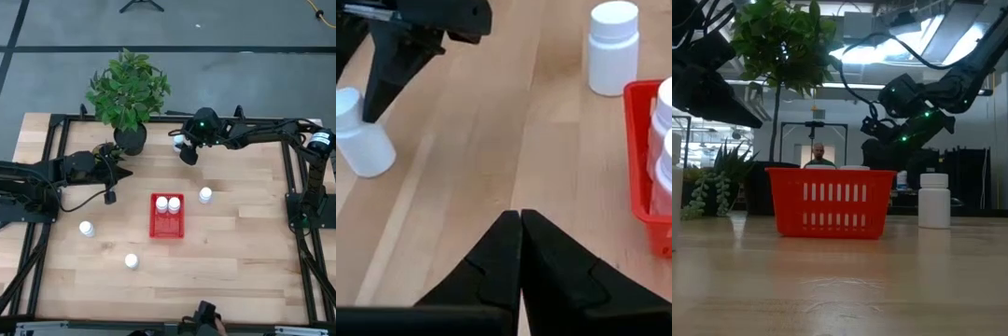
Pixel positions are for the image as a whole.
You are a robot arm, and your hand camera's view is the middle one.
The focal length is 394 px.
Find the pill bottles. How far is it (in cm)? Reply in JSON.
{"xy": [613, 47], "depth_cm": 30.3}
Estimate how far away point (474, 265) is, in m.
0.072
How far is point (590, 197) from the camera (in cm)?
26.8
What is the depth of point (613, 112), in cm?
32.2
